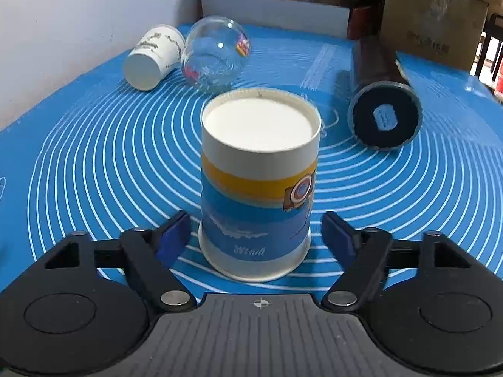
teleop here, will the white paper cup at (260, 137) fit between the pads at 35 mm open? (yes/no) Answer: no
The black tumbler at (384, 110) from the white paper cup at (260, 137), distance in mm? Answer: roughly 161 mm
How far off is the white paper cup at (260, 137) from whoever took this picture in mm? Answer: roughly 101 mm
